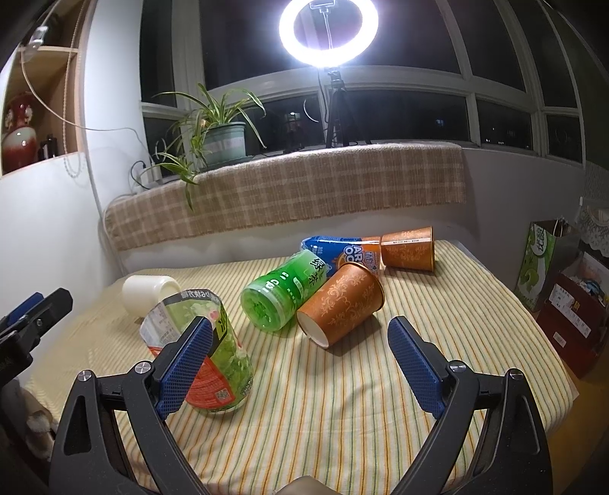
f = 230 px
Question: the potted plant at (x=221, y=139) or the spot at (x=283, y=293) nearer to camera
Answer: spot at (x=283, y=293)

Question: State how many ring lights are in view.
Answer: one

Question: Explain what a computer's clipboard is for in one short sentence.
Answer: It temporarily stores copied or cut data so it can be pasted elsewhere.

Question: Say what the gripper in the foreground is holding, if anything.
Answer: nothing

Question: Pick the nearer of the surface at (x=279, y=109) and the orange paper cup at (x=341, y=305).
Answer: orange paper cup at (x=341, y=305)

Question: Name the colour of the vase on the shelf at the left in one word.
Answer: Red

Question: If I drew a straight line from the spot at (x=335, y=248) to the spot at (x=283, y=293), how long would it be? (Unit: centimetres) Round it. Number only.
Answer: 12

